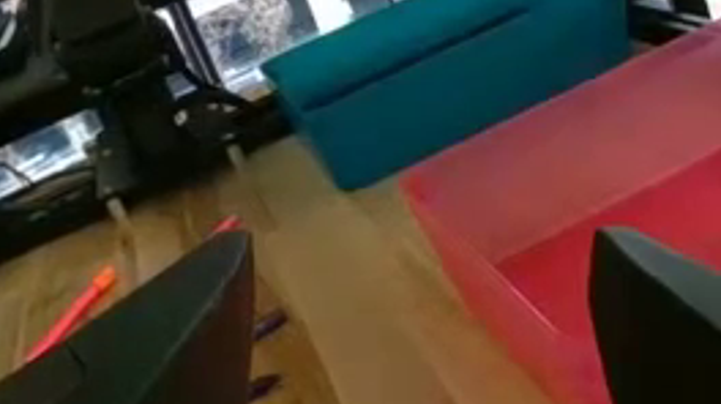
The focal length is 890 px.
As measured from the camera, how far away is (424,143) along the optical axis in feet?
2.047

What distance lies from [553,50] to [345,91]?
21.5cm

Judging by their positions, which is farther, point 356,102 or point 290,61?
point 290,61

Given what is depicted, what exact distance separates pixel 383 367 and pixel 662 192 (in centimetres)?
17.8

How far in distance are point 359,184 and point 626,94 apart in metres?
0.210

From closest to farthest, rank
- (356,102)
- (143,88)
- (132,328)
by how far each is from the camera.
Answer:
(132,328) → (356,102) → (143,88)

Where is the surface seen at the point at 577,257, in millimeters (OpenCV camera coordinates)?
(109, 27, 452)

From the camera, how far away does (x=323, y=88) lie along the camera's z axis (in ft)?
2.558

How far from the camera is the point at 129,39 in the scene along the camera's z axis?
688mm

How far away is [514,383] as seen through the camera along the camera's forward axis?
38.7cm

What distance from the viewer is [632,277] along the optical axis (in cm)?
9.5

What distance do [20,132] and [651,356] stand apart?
3.494 ft

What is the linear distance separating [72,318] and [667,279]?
55.4cm

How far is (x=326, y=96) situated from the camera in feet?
2.564

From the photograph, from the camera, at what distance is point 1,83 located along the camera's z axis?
42.64 inches

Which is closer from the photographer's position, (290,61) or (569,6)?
(569,6)

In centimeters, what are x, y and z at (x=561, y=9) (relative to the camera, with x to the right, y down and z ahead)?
(14.3, -13.7, 62.4)

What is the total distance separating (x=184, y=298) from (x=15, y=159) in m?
1.071

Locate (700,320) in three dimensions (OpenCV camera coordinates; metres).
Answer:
(0.031, 0.011, 0.082)

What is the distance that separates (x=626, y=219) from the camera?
1.529ft

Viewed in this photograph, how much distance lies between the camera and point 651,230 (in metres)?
0.448

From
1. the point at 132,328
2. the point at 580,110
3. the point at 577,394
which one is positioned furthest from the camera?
the point at 580,110

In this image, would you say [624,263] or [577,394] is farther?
[577,394]
